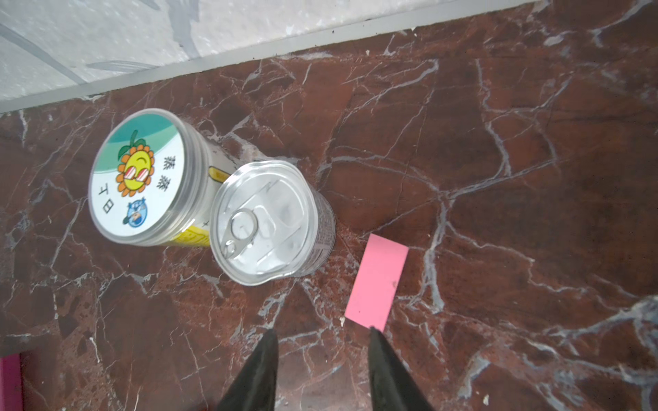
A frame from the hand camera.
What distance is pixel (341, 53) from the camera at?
22.4cm
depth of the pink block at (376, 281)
16.8cm
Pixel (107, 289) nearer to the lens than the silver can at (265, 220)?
No
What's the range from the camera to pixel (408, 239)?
18.1cm
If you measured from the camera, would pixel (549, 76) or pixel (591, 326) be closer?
Pixel (591, 326)
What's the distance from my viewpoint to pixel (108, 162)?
15.5cm
